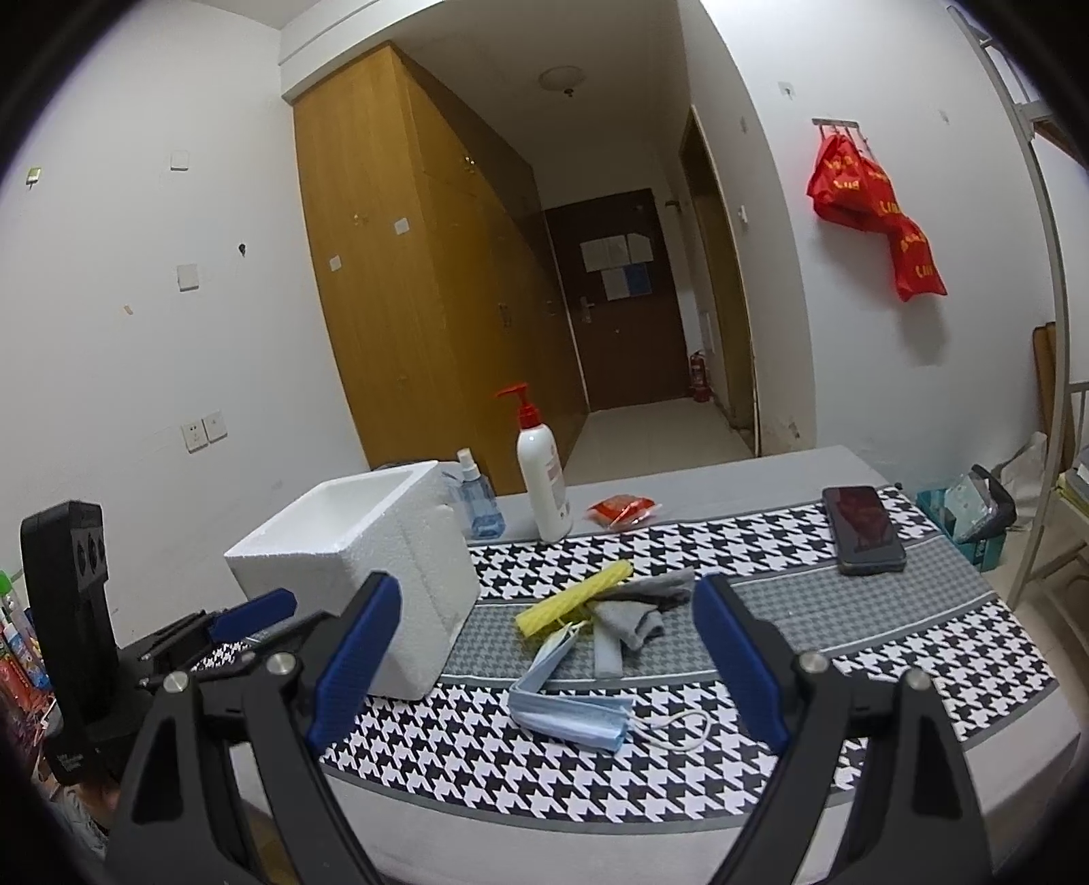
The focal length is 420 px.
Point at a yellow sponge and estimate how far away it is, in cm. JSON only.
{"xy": [550, 613], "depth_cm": 33.4}
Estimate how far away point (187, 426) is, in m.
0.92
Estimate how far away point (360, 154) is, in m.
1.26
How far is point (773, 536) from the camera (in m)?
0.41
